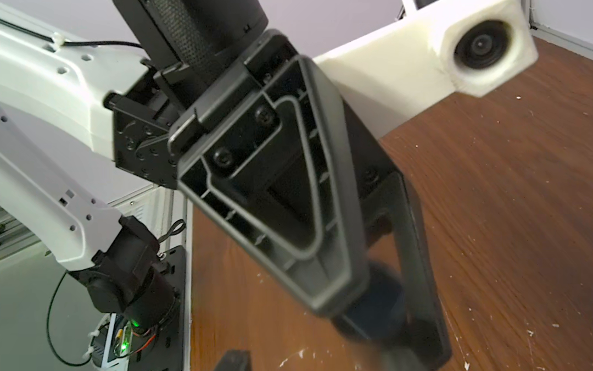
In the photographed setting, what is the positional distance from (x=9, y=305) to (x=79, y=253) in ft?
1.316

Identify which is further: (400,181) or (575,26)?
(575,26)

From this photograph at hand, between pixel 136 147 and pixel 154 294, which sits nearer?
pixel 136 147

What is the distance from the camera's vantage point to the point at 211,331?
493mm

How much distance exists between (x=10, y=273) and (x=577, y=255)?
94.1 centimetres

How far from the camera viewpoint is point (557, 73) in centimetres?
61.6

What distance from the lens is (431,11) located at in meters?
0.142

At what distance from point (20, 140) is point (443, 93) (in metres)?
0.386

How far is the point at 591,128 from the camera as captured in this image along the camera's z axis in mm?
510

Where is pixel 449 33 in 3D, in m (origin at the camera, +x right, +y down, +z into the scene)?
(0.059, -0.054, 0.136)

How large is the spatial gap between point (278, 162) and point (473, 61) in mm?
88

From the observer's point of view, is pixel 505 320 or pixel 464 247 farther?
pixel 464 247

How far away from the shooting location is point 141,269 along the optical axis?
464 millimetres

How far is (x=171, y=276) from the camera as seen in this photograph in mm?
575

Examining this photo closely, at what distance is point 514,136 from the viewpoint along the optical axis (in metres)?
0.549

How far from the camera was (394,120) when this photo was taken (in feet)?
0.540

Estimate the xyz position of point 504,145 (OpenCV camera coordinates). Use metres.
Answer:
(0.310, -0.057, 0.544)

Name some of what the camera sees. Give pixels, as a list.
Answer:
- dark tube (374,303)
